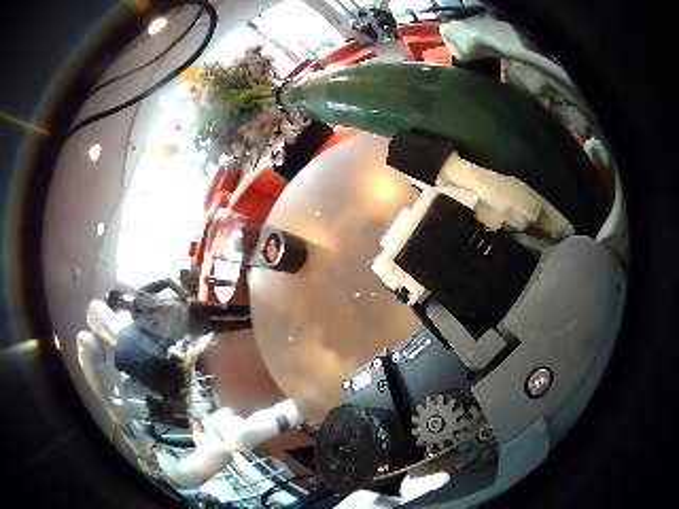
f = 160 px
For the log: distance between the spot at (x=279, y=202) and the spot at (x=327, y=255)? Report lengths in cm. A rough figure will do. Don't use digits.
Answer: Thirty-eight centimetres.
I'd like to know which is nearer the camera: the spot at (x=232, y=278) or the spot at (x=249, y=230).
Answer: The spot at (x=249, y=230).
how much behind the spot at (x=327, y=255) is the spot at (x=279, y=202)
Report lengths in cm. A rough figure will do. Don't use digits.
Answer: Twenty-two centimetres.
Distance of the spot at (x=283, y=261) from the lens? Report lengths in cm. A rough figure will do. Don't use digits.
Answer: Forty-three centimetres.
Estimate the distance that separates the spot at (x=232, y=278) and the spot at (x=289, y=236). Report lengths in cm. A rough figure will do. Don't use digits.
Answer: One hundred fifty centimetres.
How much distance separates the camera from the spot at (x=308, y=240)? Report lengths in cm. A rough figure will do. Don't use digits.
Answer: Forty-nine centimetres.
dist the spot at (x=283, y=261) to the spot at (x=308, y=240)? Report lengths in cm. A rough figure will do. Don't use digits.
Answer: Eleven centimetres.
